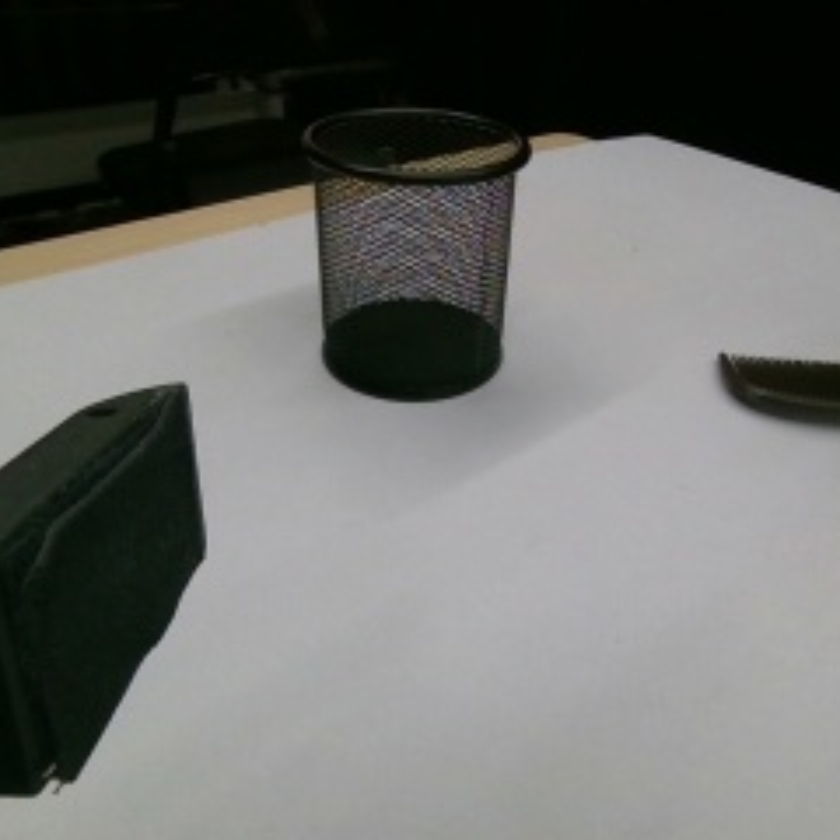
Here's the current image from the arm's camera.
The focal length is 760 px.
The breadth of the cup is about 7.6 centimetres.
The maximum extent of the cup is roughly 12.9 centimetres.
